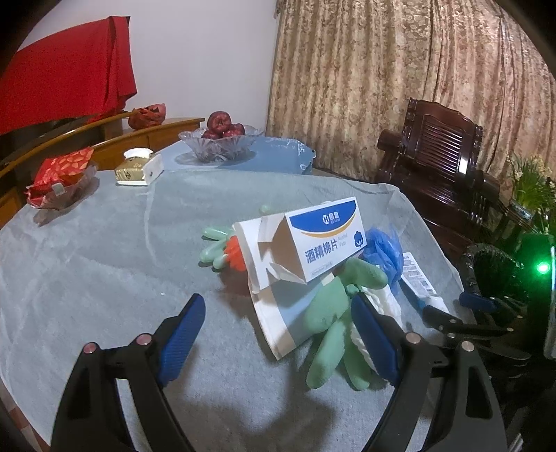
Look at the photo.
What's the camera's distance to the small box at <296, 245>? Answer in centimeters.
~15.3 centimeters.
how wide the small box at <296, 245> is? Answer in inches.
~2.1 inches.
